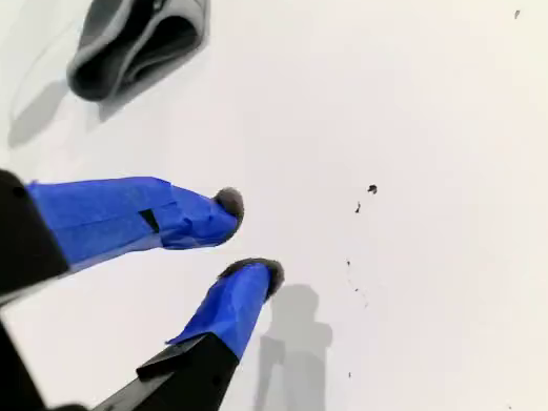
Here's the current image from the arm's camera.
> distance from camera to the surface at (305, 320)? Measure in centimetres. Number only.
16.4
